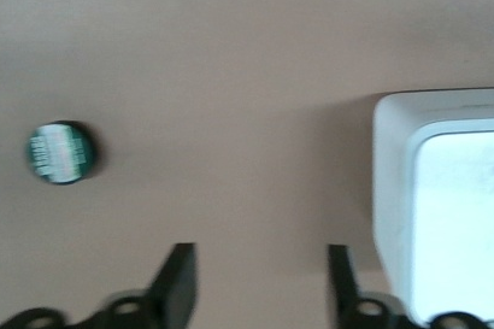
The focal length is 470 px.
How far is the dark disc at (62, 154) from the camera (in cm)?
39.4
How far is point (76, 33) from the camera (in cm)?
37.0
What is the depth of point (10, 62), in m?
0.374
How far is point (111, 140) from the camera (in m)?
0.391
